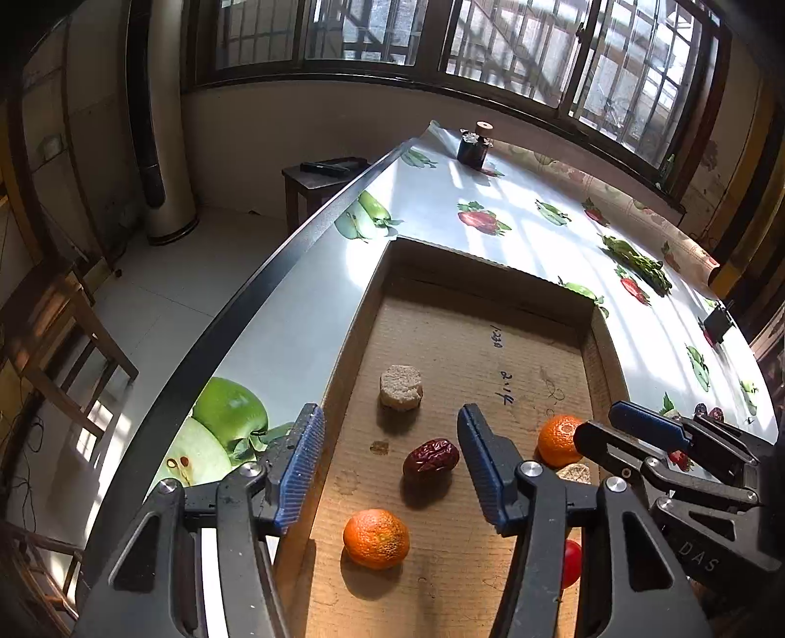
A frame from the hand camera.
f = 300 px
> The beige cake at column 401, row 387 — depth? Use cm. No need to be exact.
About 17 cm.
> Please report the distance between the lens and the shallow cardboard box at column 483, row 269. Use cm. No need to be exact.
About 24 cm.
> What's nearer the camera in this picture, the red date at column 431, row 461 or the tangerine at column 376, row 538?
The tangerine.
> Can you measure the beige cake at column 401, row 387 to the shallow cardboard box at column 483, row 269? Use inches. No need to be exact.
About 5 in.
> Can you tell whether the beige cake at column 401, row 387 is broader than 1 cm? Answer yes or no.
Yes.
